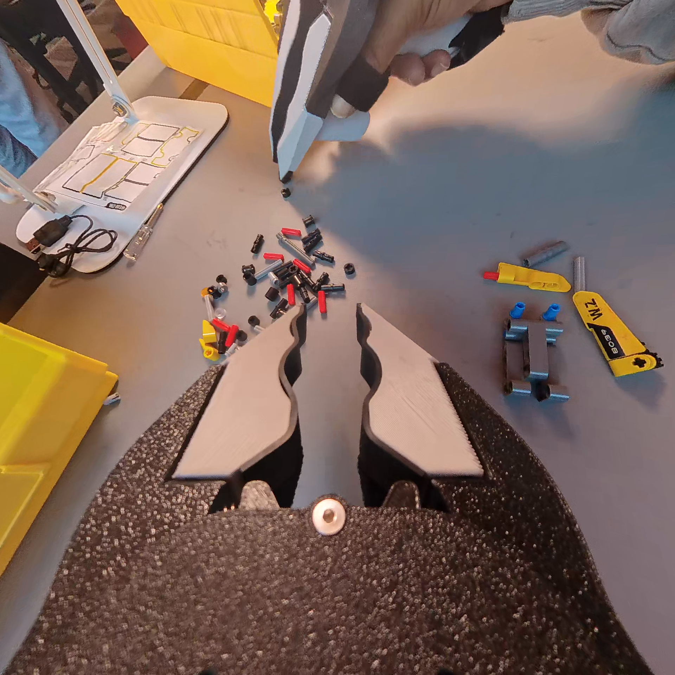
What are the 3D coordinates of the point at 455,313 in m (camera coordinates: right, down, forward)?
(0.073, -0.015, 0.174)

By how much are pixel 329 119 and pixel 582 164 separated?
0.18m

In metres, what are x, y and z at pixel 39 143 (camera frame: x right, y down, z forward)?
(-0.905, -0.590, 0.860)

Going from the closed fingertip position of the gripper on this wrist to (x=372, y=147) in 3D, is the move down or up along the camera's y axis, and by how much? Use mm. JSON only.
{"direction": "up", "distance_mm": 148}

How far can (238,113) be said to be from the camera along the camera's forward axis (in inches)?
11.86

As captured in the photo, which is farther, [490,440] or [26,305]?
[26,305]

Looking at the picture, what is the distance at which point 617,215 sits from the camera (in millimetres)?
174

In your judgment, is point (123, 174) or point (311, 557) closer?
point (311, 557)

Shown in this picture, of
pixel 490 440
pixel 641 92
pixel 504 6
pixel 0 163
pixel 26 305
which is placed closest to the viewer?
pixel 490 440

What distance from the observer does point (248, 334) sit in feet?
0.66

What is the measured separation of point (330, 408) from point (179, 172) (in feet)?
0.91

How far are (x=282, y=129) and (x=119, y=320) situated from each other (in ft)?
0.64

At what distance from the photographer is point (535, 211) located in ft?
0.61

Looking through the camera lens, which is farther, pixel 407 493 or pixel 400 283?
pixel 400 283

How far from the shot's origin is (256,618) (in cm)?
4.1

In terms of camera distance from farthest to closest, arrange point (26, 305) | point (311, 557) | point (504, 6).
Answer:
point (26, 305) > point (504, 6) > point (311, 557)

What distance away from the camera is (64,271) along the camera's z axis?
10.25 inches

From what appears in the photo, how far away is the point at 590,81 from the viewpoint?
21.6cm

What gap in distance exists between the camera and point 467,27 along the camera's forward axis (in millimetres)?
180

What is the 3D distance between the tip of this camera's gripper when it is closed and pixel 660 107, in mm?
268

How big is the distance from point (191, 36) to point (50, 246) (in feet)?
0.81

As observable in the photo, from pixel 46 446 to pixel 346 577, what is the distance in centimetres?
20.6

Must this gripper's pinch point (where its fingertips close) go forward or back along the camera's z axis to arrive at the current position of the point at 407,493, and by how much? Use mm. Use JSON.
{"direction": "back", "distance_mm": 94}

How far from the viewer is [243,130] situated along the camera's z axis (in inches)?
11.38

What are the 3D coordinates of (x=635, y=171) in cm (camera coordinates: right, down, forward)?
(19.1, -10.7, 18.2)

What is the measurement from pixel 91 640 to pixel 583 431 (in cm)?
18.4

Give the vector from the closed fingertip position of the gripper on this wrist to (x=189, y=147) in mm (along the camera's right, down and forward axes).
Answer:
(-149, -177, 133)
